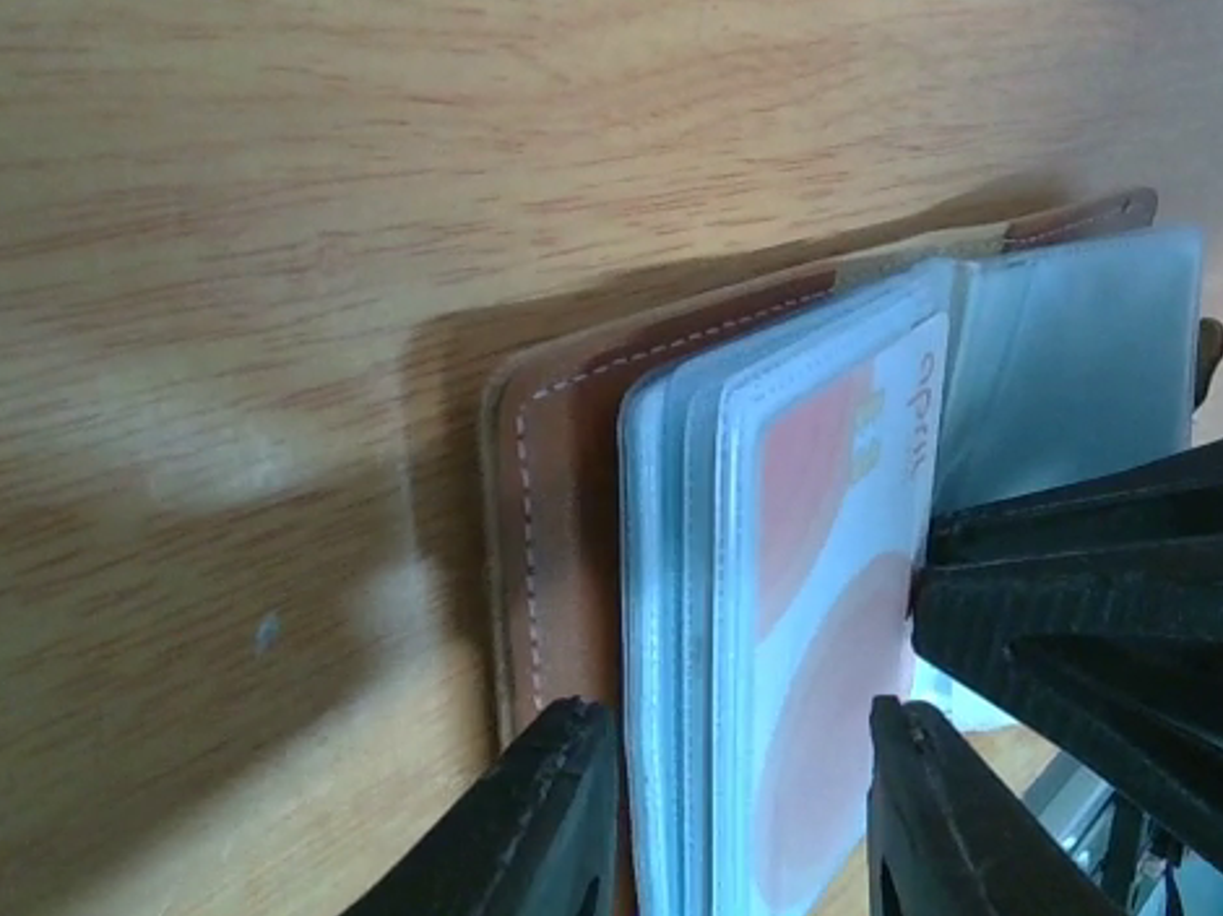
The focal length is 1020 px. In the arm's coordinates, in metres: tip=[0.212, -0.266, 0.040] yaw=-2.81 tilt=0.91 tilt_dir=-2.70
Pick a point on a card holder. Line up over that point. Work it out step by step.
Card holder: at (555, 396)
Where the gripper would land: (564, 657)
Gap right in the picture ≈ 0.002 m
Gap up in the picture ≈ 0.029 m
Picture right, in the arm's axes = (cos(yaw), sin(yaw)) = (cos(-2.81), sin(-2.81)) = (-0.946, -0.326)
Picture up, in the arm's axes = (-sin(yaw), cos(yaw)) = (0.326, -0.946)
Move = gap right × picture right + gap up × picture up = 0.002 × (-0.946, -0.326) + 0.029 × (0.326, -0.946) = (0.008, -0.028) m
New position = tip + move = (0.212, -0.266) + (0.008, -0.028) = (0.220, -0.294) m
Length of the move = √(0.008² + (-0.028)²) = 0.029 m
Lined up before the move (within 0.02 m)? 0.029 ≥ 0.02, so no
